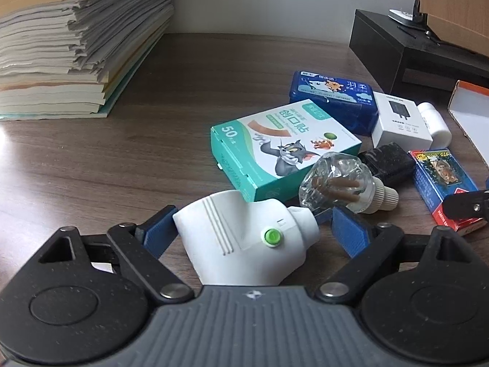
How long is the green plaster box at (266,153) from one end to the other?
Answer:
10.5 cm
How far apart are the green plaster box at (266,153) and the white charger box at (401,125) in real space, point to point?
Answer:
14.3 cm
